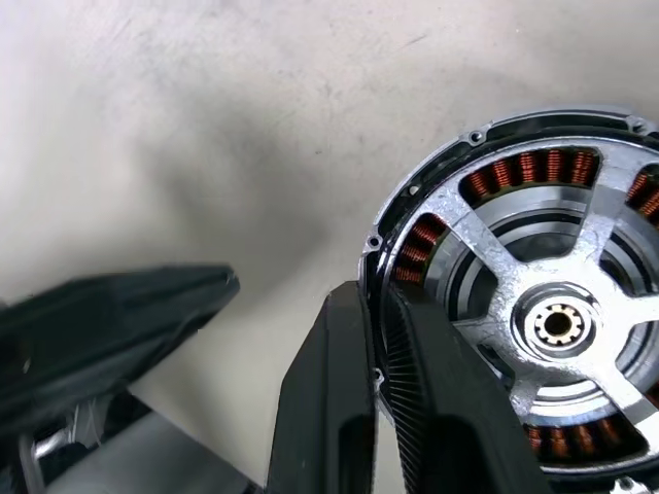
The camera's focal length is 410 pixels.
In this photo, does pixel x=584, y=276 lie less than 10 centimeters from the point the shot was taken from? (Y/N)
Y
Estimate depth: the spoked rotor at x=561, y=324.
9 centimeters
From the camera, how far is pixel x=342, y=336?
7 centimeters
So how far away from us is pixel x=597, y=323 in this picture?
8 centimeters
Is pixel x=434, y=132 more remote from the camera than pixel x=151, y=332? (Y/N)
Y
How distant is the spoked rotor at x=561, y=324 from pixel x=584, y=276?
1 centimeter
